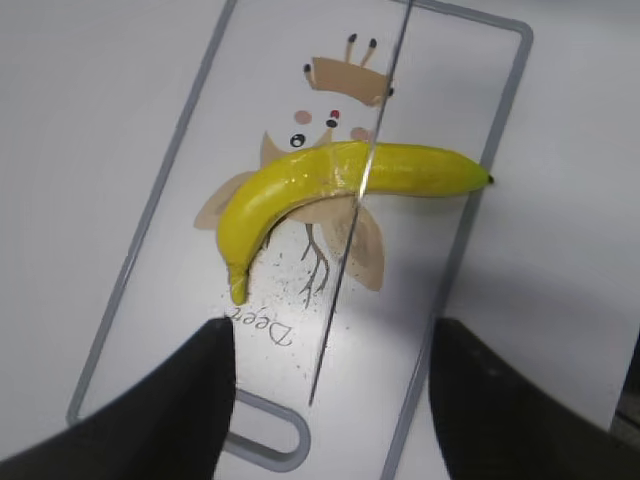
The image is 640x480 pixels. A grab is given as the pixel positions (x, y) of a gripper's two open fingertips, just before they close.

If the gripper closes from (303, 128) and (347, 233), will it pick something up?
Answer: Yes

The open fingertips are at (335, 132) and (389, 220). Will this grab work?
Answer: Yes

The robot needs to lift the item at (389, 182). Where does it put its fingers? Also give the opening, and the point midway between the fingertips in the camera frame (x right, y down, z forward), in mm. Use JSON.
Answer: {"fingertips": [[307, 138], [347, 219]], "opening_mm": 61, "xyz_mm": [5, -30, 321]}

